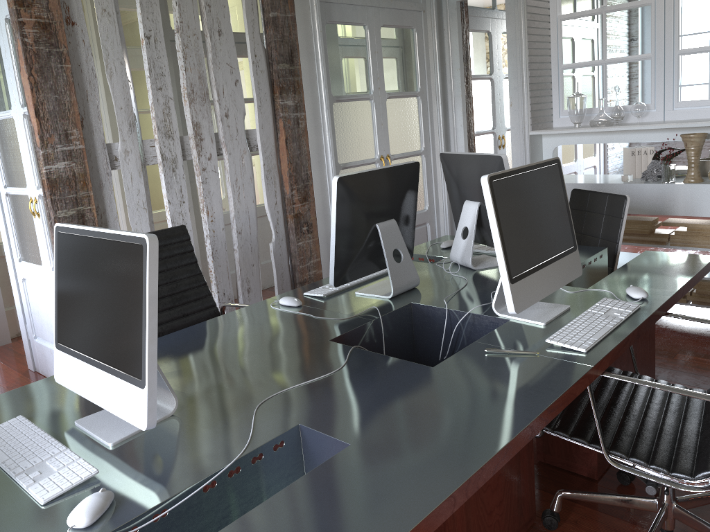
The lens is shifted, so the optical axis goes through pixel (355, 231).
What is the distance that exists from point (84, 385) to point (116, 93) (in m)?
1.62

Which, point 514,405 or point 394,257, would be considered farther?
point 394,257

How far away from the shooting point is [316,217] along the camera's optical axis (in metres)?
3.61

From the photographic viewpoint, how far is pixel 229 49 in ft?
10.3

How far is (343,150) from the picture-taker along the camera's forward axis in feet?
12.5

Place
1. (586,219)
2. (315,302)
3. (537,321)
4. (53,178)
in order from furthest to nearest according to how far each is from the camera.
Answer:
(586,219) → (53,178) → (315,302) → (537,321)

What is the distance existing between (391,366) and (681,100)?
121 inches

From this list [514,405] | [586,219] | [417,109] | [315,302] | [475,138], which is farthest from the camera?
[475,138]

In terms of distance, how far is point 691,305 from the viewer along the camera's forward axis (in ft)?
12.0

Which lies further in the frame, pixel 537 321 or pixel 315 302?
pixel 315 302

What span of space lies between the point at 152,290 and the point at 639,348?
2077 mm

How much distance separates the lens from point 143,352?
129 centimetres

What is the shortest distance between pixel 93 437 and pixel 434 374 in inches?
33.4

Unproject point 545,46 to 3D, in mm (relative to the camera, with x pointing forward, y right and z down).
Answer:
(4186, 1298, -1267)

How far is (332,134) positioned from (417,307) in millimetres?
1763

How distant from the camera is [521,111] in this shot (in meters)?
4.11

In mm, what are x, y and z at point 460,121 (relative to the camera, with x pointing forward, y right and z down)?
(4466, 769, -802)

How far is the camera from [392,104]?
4135 mm

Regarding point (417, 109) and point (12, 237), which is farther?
point (417, 109)

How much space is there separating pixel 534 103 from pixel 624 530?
9.28 ft

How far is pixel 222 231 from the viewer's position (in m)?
3.17

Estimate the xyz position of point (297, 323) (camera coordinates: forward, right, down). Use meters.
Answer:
(2.11, -0.20, 0.32)

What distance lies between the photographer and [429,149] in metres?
4.45
